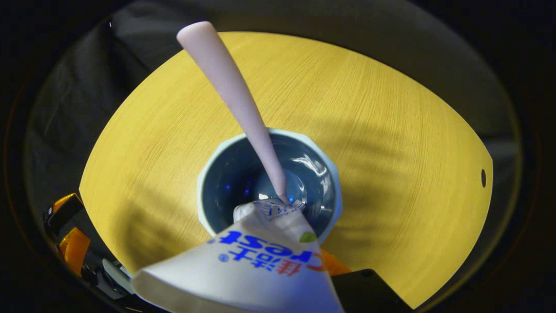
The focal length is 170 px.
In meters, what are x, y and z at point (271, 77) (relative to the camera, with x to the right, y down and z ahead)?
(-0.011, -0.167, 0.275)

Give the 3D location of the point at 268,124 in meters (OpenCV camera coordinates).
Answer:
(-0.014, -0.054, 0.244)

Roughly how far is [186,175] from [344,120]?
10.34 inches

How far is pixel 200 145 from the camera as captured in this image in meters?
0.222

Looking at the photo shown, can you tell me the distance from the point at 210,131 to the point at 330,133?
0.181m

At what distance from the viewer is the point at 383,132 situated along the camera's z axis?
0.243m

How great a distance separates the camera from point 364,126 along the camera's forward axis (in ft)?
0.811

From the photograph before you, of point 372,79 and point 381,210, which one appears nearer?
point 381,210

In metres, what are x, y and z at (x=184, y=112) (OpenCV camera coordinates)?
(-0.163, -0.089, 0.248)

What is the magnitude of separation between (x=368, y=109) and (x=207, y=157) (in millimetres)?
285

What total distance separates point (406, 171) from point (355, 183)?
0.354 feet

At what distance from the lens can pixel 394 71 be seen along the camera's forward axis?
0.939ft

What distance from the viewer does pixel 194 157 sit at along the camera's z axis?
217 millimetres

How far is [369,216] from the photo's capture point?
0.201m

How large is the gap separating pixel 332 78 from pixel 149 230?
45.4 centimetres

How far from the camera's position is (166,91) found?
272 millimetres

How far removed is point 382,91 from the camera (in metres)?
0.272

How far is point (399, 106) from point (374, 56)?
16.4cm

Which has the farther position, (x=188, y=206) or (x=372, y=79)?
(x=372, y=79)

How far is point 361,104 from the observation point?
10.26 inches
